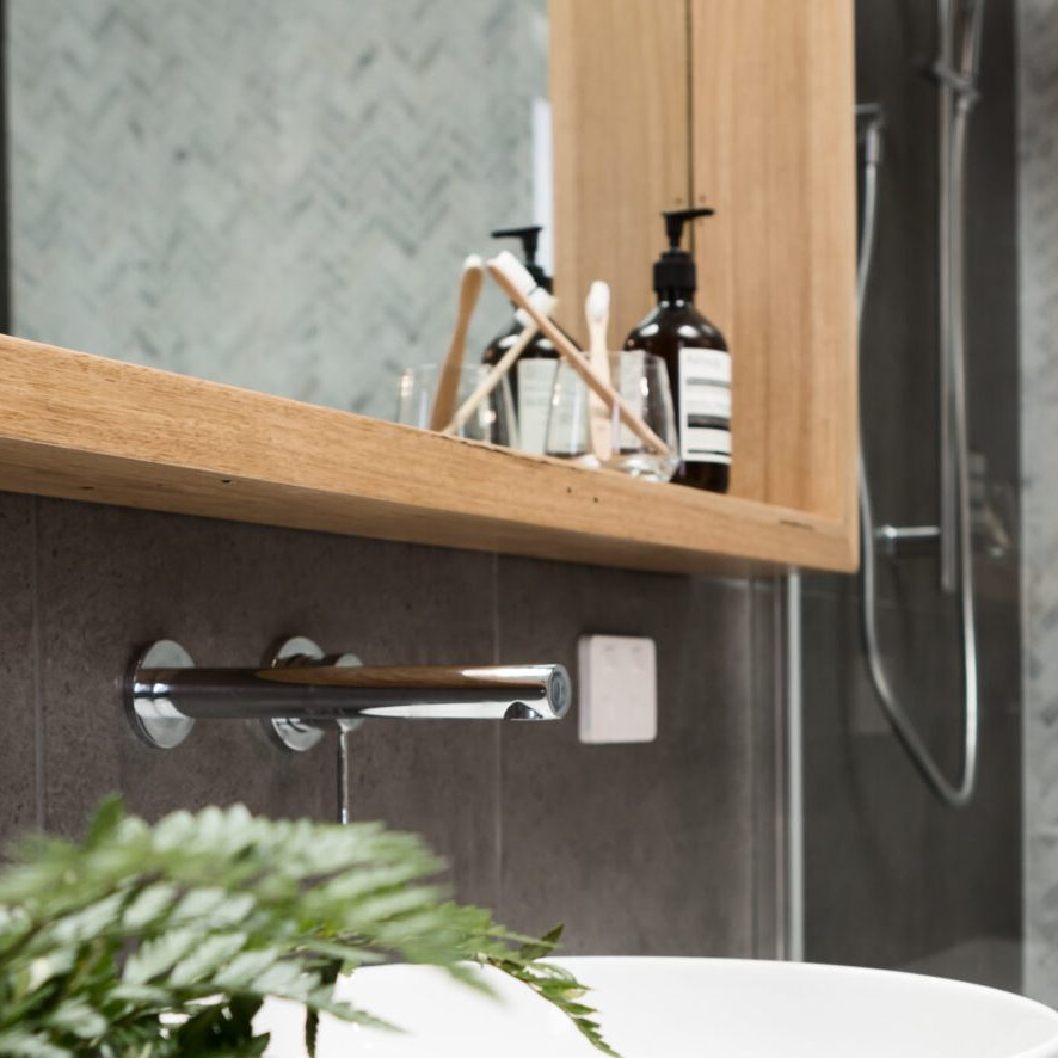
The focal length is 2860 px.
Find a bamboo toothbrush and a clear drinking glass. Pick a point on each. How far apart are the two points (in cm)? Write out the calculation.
Bamboo toothbrush: pixel (569, 348), depth ~ 192.8 cm
Clear drinking glass: pixel (609, 425), depth ~ 198.9 cm
Difference in the image plane ~ 5.1 cm
Depth difference = 198.9 - 192.8 = 6.1 cm
Total distance = sqrt(difference in the image plane**2 + depth difference**2) = sqrt(5.1**2 + 6.1**2) = 8.0 cm
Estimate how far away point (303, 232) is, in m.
1.872
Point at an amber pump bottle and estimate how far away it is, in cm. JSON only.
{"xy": [690, 362], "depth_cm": 206.0}
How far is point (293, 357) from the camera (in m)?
1.846
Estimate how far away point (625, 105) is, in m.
2.176
